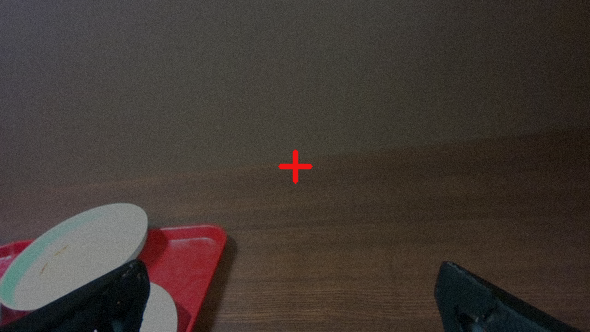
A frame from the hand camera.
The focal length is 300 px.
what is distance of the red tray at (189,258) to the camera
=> Its depth is about 15.6 in.
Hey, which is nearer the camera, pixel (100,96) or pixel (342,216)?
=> I'd say pixel (342,216).
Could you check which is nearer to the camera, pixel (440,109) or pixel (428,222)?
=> Pixel (428,222), I think.
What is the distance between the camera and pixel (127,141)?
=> I'd estimate 25.2 in.
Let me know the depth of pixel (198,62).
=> Its depth is about 21.9 in.
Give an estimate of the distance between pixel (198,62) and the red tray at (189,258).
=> Looks like 14.0 in.
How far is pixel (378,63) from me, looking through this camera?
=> It's 21.1 in away.
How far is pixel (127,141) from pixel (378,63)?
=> ~21.1 in
